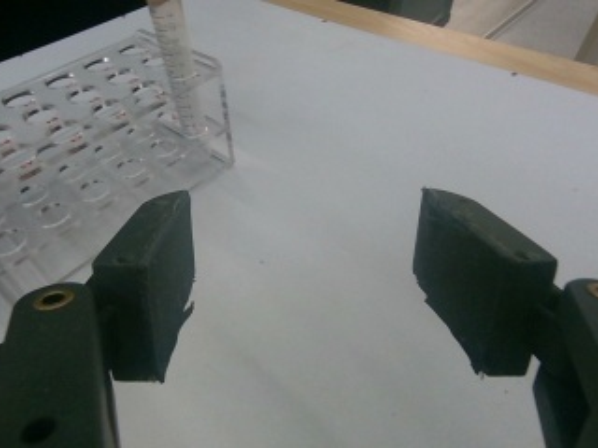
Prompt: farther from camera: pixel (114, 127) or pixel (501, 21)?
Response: Pixel (501, 21).

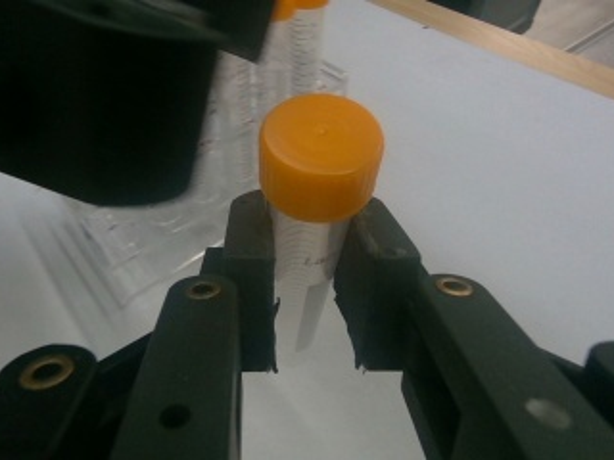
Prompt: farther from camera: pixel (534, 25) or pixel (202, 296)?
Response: Pixel (534, 25).

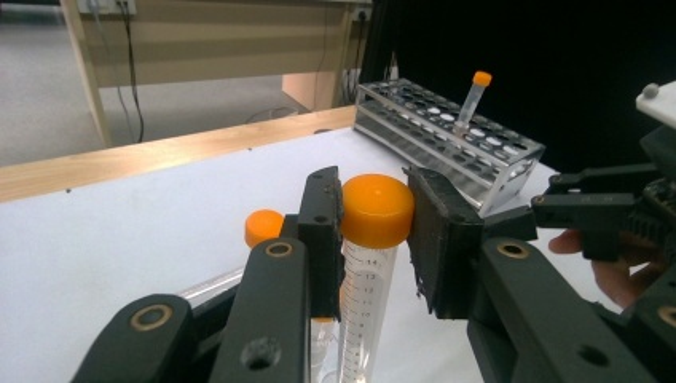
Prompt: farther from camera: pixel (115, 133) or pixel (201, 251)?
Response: Pixel (115, 133).

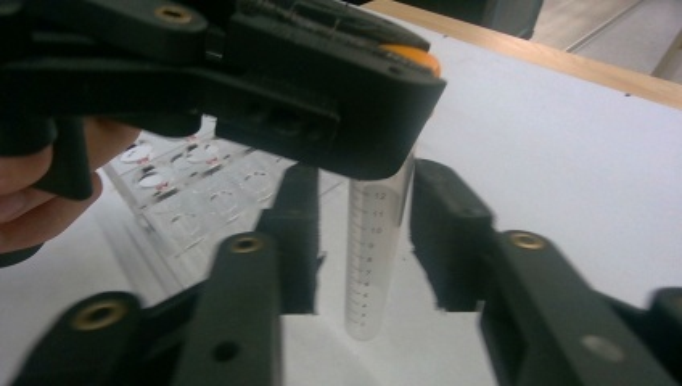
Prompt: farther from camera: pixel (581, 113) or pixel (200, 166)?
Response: Pixel (581, 113).

